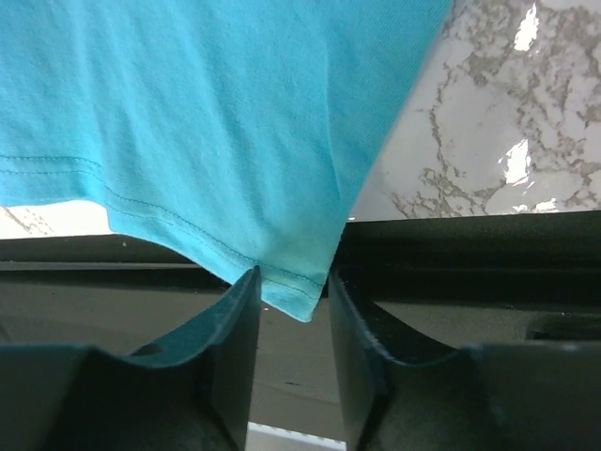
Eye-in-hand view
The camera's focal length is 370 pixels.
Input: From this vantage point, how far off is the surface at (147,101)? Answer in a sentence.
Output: The surface at (147,101) is at a depth of 5.0in.
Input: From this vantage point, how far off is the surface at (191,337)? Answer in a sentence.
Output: The surface at (191,337) is at a depth of 3.2in.
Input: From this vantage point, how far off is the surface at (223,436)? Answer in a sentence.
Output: The surface at (223,436) is at a depth of 2.9in.
